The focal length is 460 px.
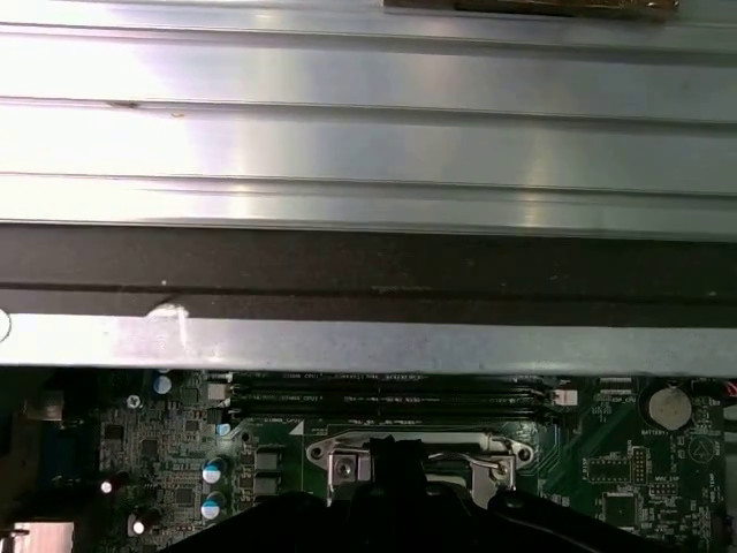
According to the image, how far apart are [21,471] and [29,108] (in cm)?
18.0

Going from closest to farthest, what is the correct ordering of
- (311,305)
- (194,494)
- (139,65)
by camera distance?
(311,305) < (194,494) < (139,65)

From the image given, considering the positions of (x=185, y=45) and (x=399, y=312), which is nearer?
(x=399, y=312)

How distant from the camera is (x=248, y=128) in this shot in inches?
9.43

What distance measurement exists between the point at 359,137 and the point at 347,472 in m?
0.17

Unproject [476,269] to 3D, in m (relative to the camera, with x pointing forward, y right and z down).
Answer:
(0.060, 0.014, -0.002)

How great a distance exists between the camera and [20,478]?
17.8 centimetres

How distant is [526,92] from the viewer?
0.24m

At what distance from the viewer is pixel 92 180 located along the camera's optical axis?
0.24 meters

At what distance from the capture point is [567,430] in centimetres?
20.9

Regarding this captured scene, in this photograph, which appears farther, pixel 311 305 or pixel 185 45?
pixel 185 45

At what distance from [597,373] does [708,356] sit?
0.02 m

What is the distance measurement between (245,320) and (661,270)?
0.186 ft

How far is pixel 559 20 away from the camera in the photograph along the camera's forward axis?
0.805 feet

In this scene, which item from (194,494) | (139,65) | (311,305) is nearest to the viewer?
(311,305)

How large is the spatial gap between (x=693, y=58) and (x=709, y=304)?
25.9 cm

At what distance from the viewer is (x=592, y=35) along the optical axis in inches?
9.66

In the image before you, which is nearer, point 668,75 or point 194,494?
point 194,494

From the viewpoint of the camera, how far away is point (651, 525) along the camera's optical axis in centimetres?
20.8

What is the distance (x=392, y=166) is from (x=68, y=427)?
196 millimetres

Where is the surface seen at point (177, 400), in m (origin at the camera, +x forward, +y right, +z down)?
(0.204, -0.086, 0.053)

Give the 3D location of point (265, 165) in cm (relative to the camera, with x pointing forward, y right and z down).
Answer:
(24.0, -5.5, -6.2)

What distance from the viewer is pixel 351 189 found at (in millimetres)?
244
